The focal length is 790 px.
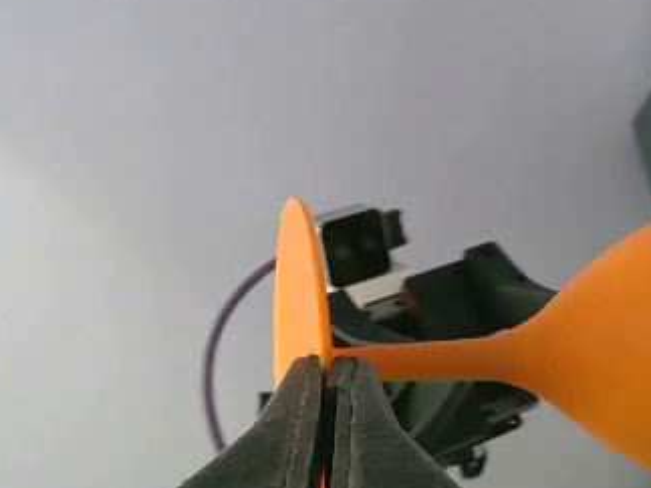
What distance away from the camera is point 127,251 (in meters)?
0.876

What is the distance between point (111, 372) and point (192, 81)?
0.332 meters

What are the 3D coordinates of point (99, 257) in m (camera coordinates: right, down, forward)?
(-0.244, 0.015, 0.872)

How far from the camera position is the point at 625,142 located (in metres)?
0.946

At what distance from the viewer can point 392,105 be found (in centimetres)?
92.4

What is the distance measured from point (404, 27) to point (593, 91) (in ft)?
0.801

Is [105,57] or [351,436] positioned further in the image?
[105,57]

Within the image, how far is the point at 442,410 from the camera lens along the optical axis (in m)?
0.341

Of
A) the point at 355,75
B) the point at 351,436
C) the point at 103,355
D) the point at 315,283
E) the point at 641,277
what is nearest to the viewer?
the point at 351,436

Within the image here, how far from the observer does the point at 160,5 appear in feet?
2.976

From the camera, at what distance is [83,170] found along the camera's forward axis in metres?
0.880

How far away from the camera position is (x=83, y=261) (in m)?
0.870

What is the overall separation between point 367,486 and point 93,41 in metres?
0.889

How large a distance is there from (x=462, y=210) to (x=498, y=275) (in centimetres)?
49.5

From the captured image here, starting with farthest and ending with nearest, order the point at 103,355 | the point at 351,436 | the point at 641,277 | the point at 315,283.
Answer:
the point at 103,355
the point at 641,277
the point at 315,283
the point at 351,436

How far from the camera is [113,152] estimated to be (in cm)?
88.5

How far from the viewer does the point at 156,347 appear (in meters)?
0.869

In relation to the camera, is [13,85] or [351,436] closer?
[351,436]

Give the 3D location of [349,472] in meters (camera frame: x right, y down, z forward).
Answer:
(0.003, 0.025, 0.086)

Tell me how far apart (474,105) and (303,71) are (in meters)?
0.206

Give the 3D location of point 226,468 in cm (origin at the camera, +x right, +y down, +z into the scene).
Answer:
(-1.1, 2.5, 8.9)

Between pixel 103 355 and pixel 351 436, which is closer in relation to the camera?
pixel 351 436

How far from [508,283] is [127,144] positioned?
1.893 ft
